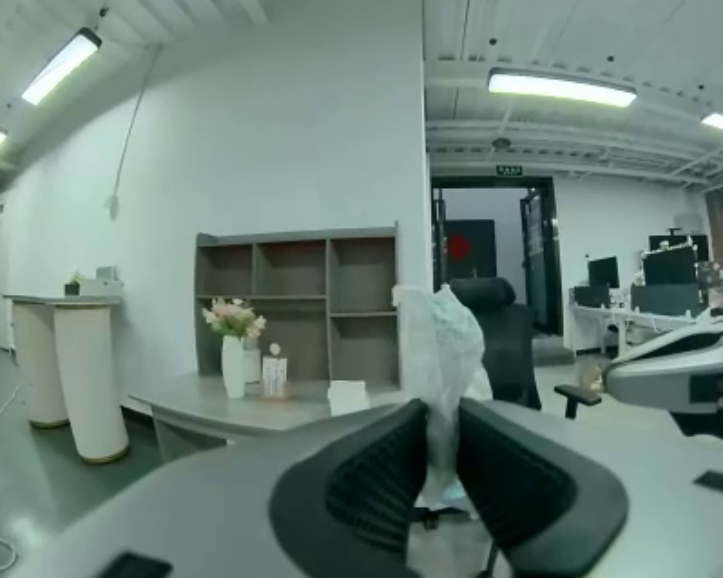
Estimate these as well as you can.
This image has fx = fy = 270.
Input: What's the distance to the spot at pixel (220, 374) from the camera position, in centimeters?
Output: I'd say 119.4 cm.
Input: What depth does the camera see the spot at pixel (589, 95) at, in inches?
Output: Approximately 45.2 in.
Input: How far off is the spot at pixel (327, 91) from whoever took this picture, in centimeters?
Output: I'd estimate 114.0 cm.
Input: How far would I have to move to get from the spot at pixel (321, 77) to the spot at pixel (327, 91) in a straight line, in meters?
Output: Roughly 0.109 m.
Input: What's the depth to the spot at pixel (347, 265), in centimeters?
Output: Roughly 109.3 cm.
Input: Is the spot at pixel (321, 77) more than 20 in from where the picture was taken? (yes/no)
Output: Yes
